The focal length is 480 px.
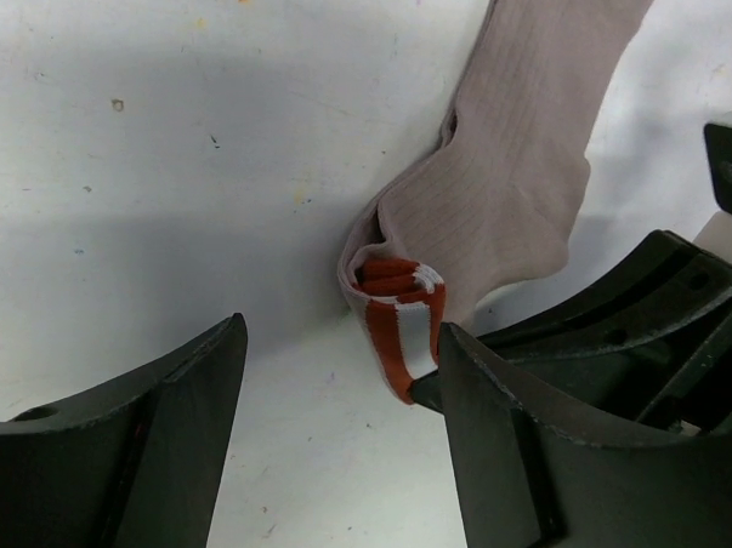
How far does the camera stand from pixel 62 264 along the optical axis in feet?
0.408

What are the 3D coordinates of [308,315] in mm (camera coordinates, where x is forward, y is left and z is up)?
(174, 21, -15)

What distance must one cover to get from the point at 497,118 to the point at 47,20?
0.149 m

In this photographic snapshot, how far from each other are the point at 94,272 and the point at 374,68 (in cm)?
10.4

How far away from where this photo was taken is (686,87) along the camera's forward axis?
0.823ft

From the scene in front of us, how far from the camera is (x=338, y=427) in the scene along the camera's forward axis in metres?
0.205

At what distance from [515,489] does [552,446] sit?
0.019 metres

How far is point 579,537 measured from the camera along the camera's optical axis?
0.199ft

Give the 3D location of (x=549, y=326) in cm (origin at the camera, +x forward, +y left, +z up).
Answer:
(19.3, -7.4, -2.1)

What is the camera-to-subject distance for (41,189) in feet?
0.380

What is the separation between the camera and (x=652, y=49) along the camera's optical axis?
0.224 metres

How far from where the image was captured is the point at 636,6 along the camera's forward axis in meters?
0.207

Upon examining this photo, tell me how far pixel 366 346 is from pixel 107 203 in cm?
11.0

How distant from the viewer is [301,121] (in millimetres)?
146

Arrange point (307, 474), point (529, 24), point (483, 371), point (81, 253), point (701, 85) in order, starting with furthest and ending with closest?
point (701, 85)
point (307, 474)
point (529, 24)
point (81, 253)
point (483, 371)

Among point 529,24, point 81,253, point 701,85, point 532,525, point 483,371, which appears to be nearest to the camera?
point 532,525

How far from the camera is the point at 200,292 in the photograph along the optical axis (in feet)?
0.487

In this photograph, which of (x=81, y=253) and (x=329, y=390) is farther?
(x=329, y=390)

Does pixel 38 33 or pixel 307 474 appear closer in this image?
pixel 38 33

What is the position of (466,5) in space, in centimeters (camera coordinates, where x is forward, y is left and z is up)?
(16.2, -3.4, 9.2)

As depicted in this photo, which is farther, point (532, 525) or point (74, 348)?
point (74, 348)

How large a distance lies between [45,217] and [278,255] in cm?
6.6
